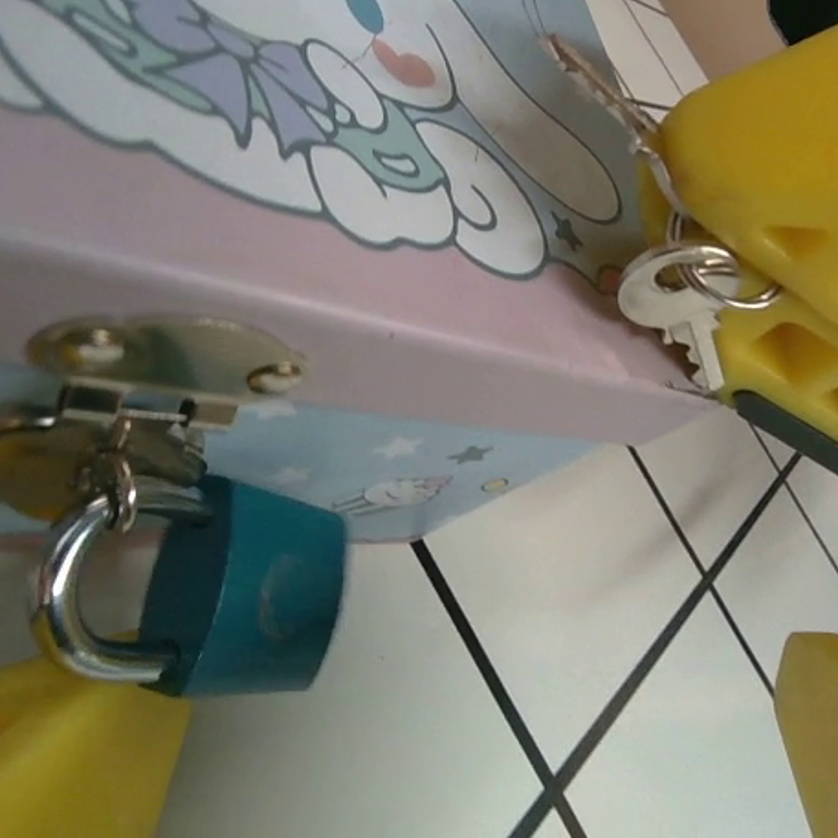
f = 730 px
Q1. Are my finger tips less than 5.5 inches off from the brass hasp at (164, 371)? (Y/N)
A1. Y

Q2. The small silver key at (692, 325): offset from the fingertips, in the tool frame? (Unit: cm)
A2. Go 2.6 centimeters right, 4.1 centimeters up and 1.5 centimeters forward.

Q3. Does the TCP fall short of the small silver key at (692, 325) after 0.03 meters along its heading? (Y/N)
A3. N

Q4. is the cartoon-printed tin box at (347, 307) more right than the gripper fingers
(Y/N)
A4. N

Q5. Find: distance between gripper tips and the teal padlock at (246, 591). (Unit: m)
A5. Looks like 0.033 meters.

